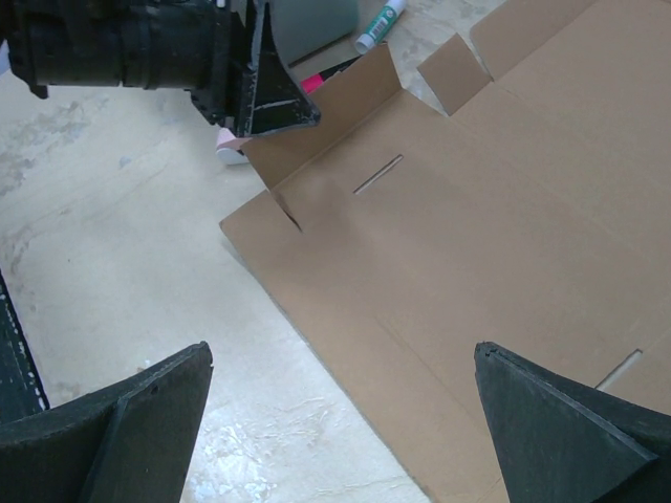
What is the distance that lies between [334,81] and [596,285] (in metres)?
0.285

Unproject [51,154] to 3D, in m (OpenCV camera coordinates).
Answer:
(-0.361, -0.124, 0.587)

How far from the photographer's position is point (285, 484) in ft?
1.099

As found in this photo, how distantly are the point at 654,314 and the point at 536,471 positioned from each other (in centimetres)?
28.8

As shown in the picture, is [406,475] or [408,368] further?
[408,368]

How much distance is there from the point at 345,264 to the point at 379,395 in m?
0.117

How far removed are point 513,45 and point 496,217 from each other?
0.202m

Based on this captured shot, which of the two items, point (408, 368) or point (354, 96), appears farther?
point (354, 96)

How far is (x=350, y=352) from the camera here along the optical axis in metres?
0.367

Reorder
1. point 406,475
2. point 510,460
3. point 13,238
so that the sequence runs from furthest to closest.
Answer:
point 13,238, point 406,475, point 510,460

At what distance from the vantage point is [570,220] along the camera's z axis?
0.367 metres

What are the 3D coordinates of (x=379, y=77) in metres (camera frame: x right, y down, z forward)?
(0.043, -0.173, 0.451)

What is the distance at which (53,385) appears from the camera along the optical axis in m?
0.429

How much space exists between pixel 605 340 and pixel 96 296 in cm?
45.9

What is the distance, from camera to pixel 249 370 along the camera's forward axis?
38.4 cm

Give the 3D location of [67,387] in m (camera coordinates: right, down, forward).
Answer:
(-0.248, 0.126, 0.424)

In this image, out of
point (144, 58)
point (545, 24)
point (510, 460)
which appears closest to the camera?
point (510, 460)

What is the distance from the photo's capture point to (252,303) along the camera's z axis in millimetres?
412

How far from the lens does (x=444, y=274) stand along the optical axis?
14.79 inches

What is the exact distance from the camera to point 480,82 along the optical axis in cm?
45.1

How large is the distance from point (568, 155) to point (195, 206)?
365mm

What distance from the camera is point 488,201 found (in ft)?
1.294

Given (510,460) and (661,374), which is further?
(661,374)
